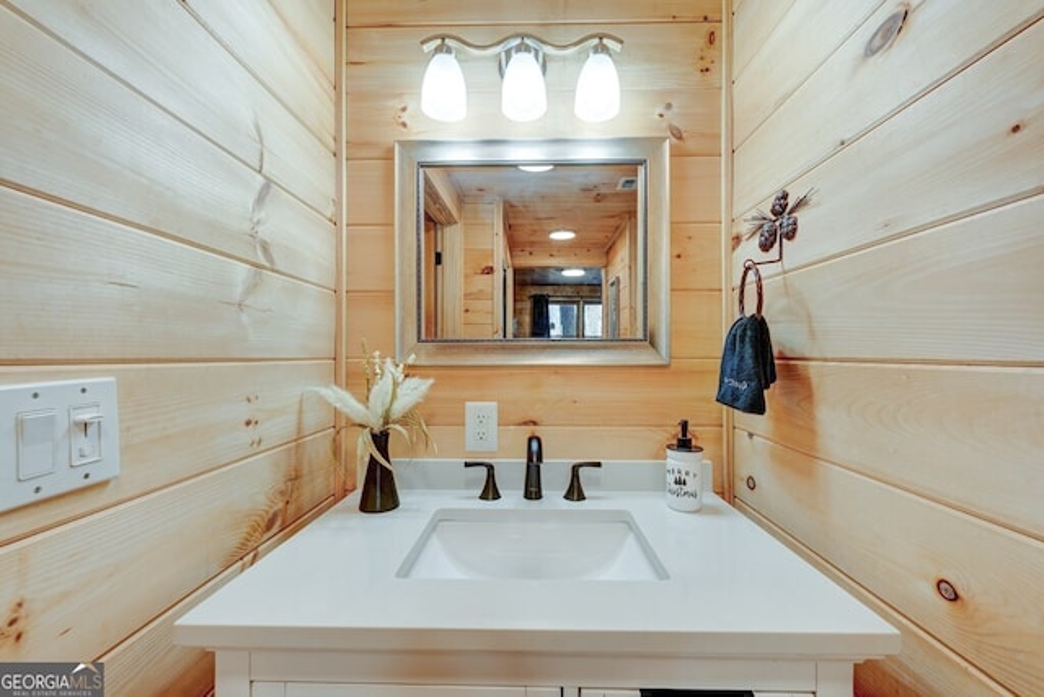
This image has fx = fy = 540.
how far away is the dried flower arrangement @ (382, 403) from the soap dispenser @ (684, 472)
[A] 39.9 cm
[B] 63.0 cm
Answer: B
Can you estimate how wide the dried flower arrangement @ (382, 403) actually is?
[A] 12.2 cm
[B] 22.9 cm
[C] 3.5 cm
[D] 6.5 cm
Answer: B
Is the blue hand towel @ (746, 366) more than 15 cm wide, edge to edge?
[A] Yes
[B] No
Answer: B
width of the soap dispenser @ (684, 472)?
[A] 2.9 cm
[B] 7.0 cm
[C] 4.5 cm
Answer: B
